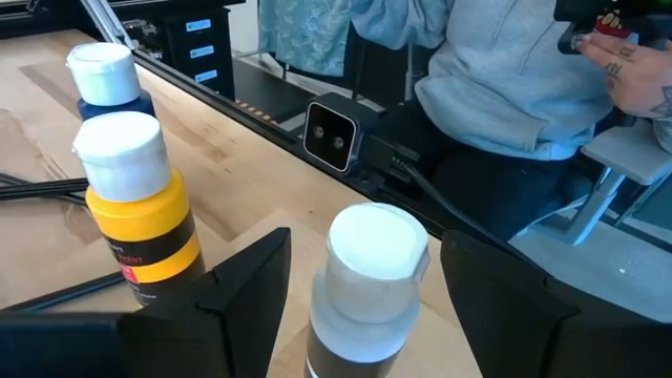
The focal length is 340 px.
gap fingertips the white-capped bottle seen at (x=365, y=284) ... 1.1 inches
